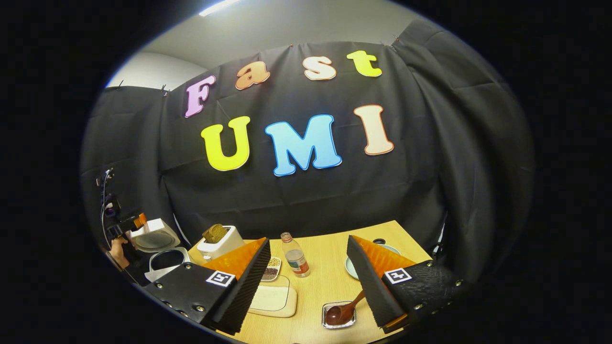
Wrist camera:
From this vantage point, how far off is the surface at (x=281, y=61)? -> 704 mm
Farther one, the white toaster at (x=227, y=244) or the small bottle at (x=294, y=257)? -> the white toaster
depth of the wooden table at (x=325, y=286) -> 367 mm
